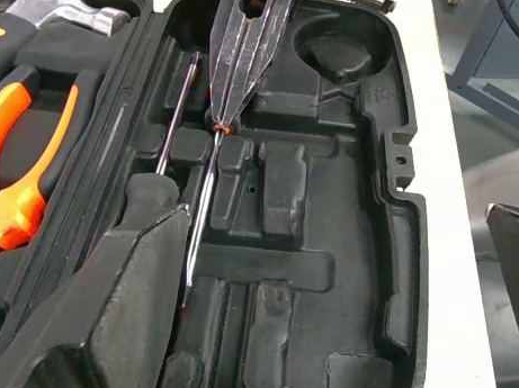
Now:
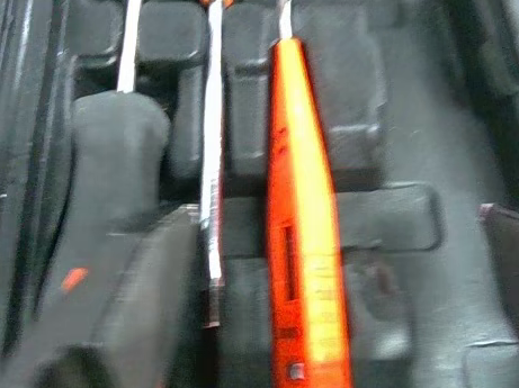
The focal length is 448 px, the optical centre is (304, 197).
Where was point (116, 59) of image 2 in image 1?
[157, 155]
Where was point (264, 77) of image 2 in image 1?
[238, 176]
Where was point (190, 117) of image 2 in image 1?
[192, 193]
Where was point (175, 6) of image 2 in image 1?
[195, 131]
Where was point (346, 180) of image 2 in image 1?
[274, 241]
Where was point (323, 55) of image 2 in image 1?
[274, 168]
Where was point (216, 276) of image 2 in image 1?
[189, 282]
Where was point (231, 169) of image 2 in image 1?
[209, 224]
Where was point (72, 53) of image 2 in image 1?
[134, 149]
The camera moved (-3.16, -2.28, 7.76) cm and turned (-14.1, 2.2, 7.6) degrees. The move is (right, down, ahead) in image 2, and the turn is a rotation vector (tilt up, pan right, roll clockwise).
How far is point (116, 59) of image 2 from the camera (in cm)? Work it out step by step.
Match in image 1: (157, 155)
Lens distortion: small
Corrected for the turn = (157, 155) rotated by (14.1, -2.2, -7.6) degrees = (117, 61)
Shift in y = 61 - 59 = 2 px, too small to triangulate
Depth by eye ≈ 11.7 cm
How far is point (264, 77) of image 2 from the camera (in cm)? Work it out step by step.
Match in image 1: (238, 176)
Lens distortion: small
Corrected for the turn = (238, 176) rotated by (14.1, -2.2, -7.6) degrees = (207, 72)
Shift in x = 207 - 264 = -57 px
Pixels from centre = 207 - 304 = -97 px
Depth = (focal length × move right - pixels from centre × move ahead) / shift = (448 × (-3.16) - (-97) × 7.76) / (-57) = (-1415.68 - (-752.72)) / (-57) = -662.96 / (-57) = 11.6 cm
